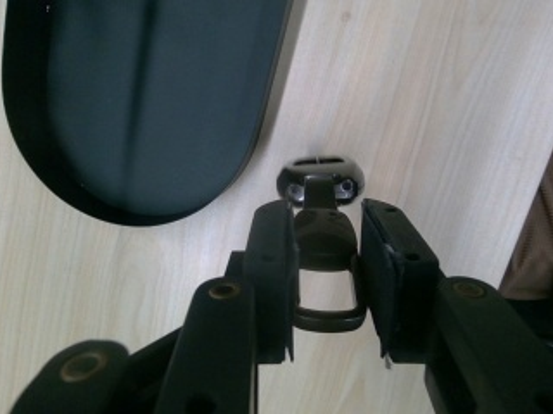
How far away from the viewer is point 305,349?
0.27m

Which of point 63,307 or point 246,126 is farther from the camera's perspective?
point 63,307

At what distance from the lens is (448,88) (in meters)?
0.23

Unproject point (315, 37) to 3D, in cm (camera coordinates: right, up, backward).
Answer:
(2.5, 10.7, -23.4)

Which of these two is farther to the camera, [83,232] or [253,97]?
[83,232]

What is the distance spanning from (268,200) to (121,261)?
11.6 centimetres

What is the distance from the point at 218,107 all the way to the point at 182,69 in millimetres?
33

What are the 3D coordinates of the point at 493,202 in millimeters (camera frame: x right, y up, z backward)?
(144, 3, -243)

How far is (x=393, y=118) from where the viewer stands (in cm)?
23.9

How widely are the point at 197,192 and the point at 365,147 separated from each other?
11.6cm

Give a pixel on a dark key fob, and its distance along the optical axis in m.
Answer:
(322,247), 0.113 m

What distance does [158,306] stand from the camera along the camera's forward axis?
10.86 inches

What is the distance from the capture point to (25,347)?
29.1 centimetres

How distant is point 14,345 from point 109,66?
8.79 inches

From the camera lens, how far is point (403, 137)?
0.24m

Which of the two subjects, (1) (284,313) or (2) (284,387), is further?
(2) (284,387)

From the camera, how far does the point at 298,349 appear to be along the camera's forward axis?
10.77 inches

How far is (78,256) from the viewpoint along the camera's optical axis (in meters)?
0.27
